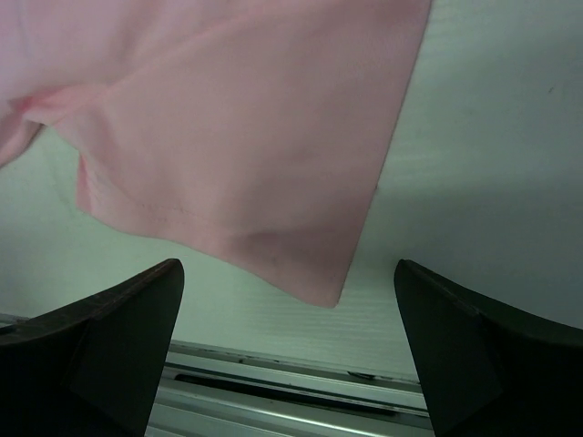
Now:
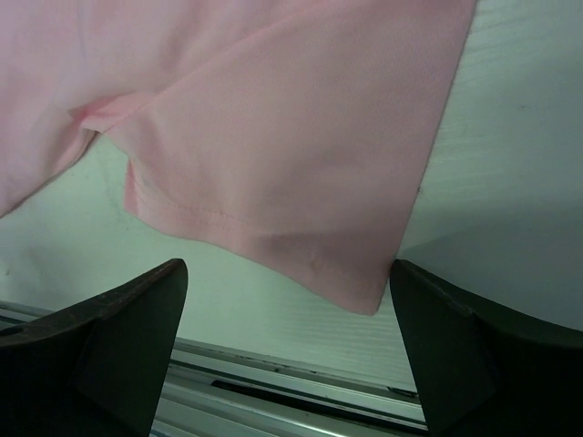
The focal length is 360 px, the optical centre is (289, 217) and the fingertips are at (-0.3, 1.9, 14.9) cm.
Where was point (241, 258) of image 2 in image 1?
[203, 254]
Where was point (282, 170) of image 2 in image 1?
[245, 169]
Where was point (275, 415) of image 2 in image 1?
[240, 405]
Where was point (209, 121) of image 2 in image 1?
[168, 116]
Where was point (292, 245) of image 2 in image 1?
[255, 242]
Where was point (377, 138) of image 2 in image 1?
[337, 139]
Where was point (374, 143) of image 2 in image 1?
[335, 144]
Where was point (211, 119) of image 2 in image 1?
[170, 115]
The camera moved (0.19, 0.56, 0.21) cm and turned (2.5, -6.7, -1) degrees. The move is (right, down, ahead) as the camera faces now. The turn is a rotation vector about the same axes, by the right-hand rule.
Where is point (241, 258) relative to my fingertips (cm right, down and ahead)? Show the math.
In image 1: (203, 254)
Lens distortion: small
Corrected for the turn = (203, 254) rotated by (-2.5, 6.7, 1) degrees = (245, 268)
Shift in y = 268 - 258 = 10 px
Pixels from centre = 268 - 217 = 51 px
Depth = (focal length * move down - pixels from centre * move ahead) / shift = (360 * 0.56 - 51 * 0.21) / 10 = (201.6 - 10.71) / 10 = 190.89 / 10 = 19.1 cm
Right of the camera = (x - centre x) * depth / focal length = (241 - 289) * 19.1 / 360 = -2.5 cm
Down from the camera = (y - centre y) * depth / focal length = (258 - 217) * 19.1 / 360 = 2.2 cm
Offset = (right, down, depth) - fingertips = (-2.5, 2.2, 19.1) - (-0.3, 1.9, 14.9) = (-2.2, 0.3, 4.2) cm
Is that point where the fingertips would close? no
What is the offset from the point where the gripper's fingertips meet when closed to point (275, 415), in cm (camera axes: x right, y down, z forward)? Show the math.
In image 1: (240, 405)
Lens distortion: small
Corrected for the turn = (240, 405) rotated by (-2.5, 6.7, 1) degrees = (278, 423)
Shift in y = 423 - 415 = 8 px, too small to triangulate
Depth by eye: about 20.6 cm
Right of the camera: about -0.8 cm
Down from the camera: about 11.5 cm
Offset = (right, down, depth) - fingertips = (-0.8, 11.5, 20.6) - (-0.3, 1.9, 14.9) = (-0.5, 9.6, 5.7) cm
Is that point where the fingertips would close? no
